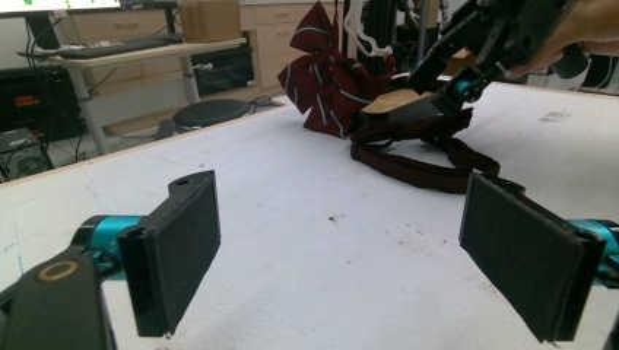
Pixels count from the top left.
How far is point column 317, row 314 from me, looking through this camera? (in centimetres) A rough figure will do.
15cm
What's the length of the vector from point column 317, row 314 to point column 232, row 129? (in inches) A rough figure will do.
11in
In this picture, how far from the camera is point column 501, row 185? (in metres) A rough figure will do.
0.09m
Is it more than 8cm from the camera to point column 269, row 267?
Yes
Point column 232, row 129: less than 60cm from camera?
Yes
